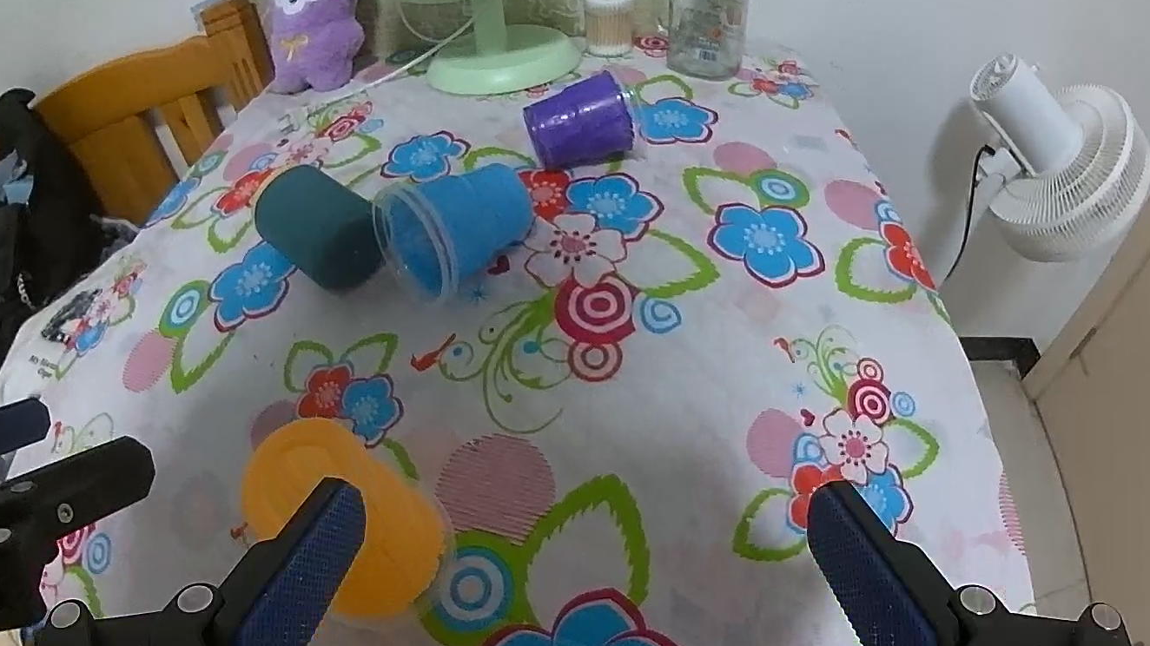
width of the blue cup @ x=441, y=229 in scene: 6.3 cm
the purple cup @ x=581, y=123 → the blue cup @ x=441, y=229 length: 15.7 cm
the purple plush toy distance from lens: 50.9 cm
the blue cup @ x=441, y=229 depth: 27.5 cm
